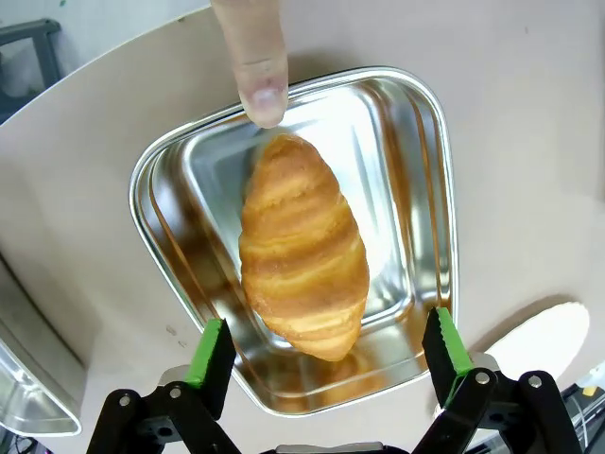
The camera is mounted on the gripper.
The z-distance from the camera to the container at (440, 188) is fourteen centimetres.
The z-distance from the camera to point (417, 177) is seventeen centimetres.
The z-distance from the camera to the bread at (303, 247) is fifteen centimetres.
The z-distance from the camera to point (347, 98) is sixteen centimetres.
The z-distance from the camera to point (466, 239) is twenty-two centimetres.
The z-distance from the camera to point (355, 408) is thirty centimetres.
